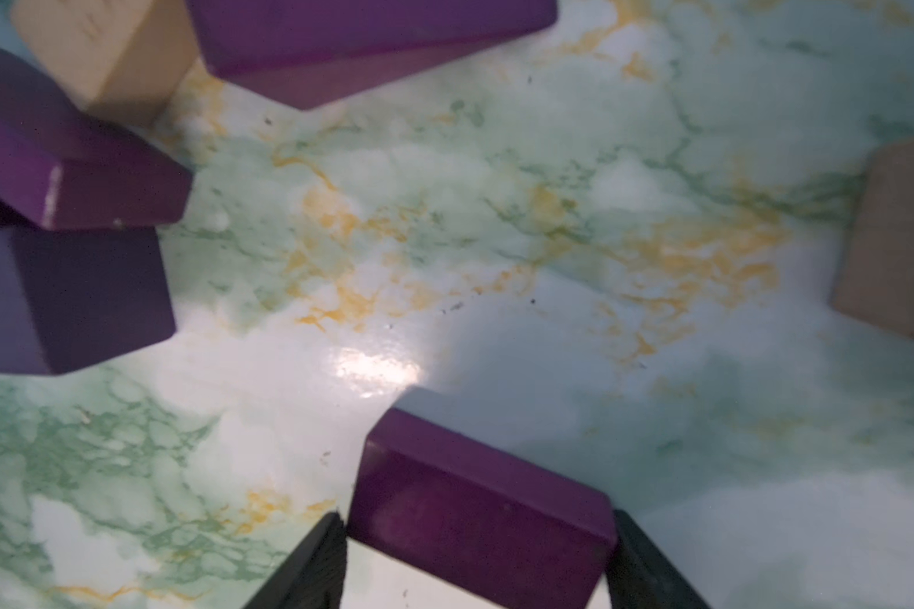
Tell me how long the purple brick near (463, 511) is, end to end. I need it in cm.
close to 5.8 centimeters
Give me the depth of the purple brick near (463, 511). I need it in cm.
The camera is 8.8 centimeters from the purple brick near (463, 511).
